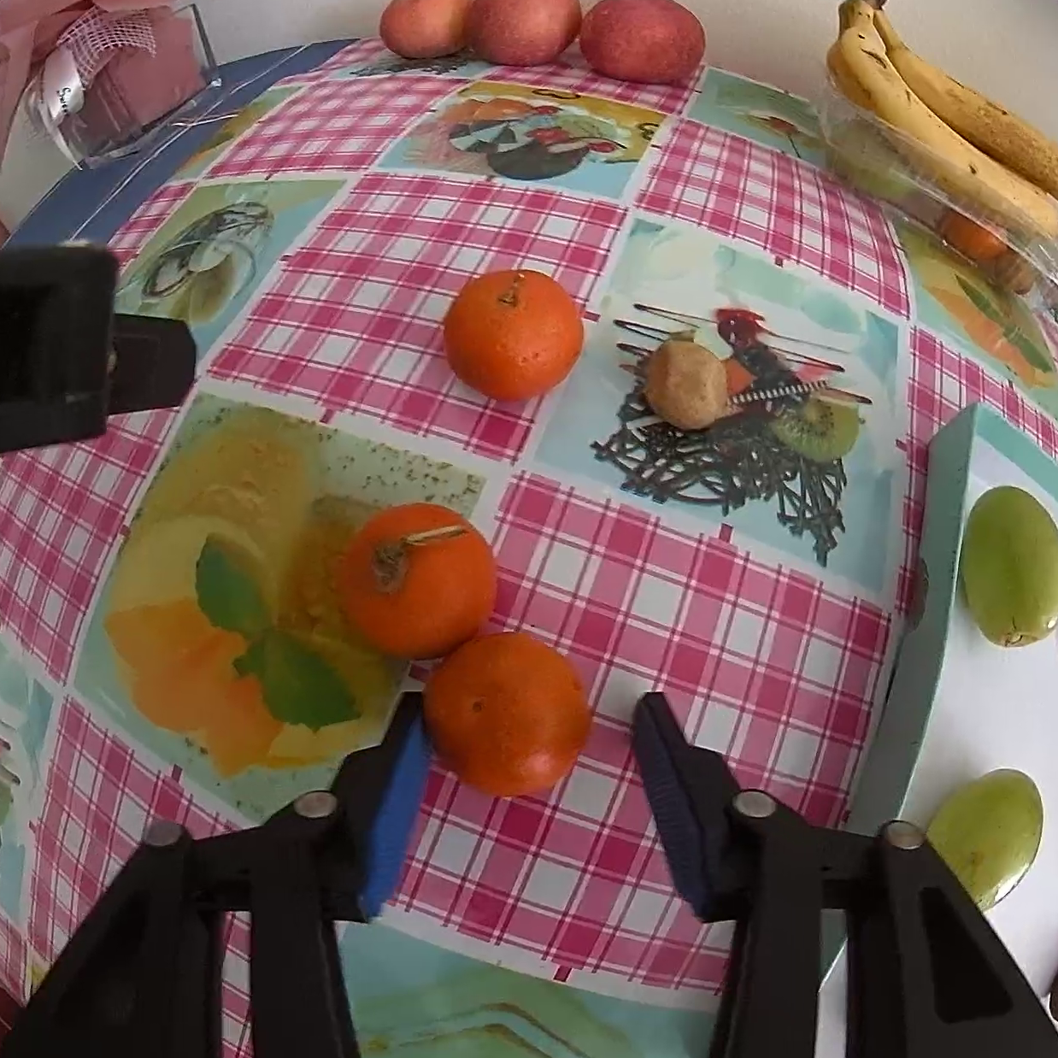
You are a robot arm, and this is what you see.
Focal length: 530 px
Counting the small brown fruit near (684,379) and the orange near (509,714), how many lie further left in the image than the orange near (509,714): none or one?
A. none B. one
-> A
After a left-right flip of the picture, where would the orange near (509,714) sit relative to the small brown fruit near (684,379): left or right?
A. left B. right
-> B
